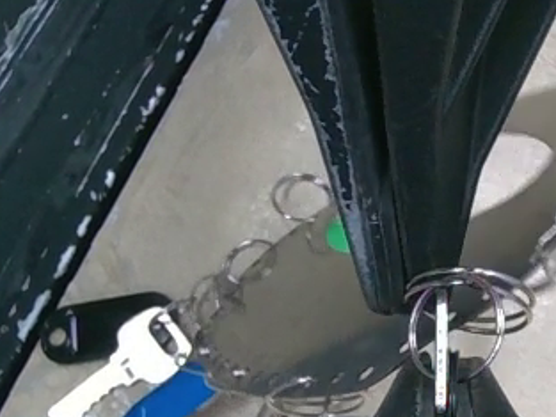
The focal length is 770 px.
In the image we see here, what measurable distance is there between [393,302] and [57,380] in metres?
0.193

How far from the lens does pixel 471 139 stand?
13.8 cm

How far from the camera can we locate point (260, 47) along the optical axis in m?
0.329

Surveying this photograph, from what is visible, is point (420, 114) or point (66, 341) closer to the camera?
point (420, 114)

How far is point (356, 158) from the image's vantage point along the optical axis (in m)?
0.124

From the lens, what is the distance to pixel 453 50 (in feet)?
0.367

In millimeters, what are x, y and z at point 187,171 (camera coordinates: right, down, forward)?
(-33, -14, 316)

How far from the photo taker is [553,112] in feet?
0.968

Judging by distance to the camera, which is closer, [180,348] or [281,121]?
[180,348]

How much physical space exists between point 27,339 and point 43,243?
3.6 cm

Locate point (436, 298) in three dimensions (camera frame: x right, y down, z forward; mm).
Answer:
(28, 16, 136)

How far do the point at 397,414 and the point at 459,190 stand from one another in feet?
0.146

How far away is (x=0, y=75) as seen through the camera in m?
0.337

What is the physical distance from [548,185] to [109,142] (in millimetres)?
172

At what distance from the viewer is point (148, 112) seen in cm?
32.6

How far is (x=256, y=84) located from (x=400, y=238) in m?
0.202

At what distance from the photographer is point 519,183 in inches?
11.33

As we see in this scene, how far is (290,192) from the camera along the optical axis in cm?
30.5

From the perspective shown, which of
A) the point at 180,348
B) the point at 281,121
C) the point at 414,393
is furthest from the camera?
the point at 281,121

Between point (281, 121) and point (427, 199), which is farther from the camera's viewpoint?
point (281, 121)

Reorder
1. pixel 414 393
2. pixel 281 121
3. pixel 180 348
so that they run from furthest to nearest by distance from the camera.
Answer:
pixel 281 121
pixel 180 348
pixel 414 393

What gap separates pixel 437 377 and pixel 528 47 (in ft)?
0.225

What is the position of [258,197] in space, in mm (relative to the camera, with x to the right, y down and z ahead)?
(-6, -4, 307)
